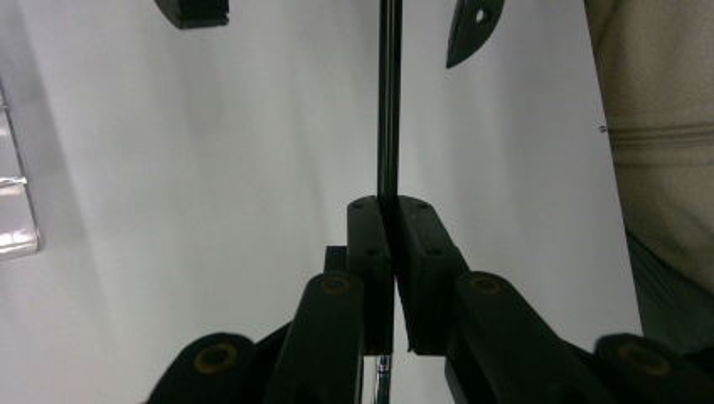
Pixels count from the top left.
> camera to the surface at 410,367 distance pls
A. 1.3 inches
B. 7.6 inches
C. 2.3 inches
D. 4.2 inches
B
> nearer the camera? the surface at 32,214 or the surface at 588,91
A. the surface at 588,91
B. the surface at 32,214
A
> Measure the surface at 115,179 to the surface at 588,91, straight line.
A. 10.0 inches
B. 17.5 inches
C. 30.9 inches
A
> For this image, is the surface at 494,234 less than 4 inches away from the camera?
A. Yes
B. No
B
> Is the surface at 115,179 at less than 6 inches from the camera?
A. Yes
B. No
B
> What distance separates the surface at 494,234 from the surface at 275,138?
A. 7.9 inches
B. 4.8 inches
B
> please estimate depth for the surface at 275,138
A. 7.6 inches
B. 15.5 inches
A
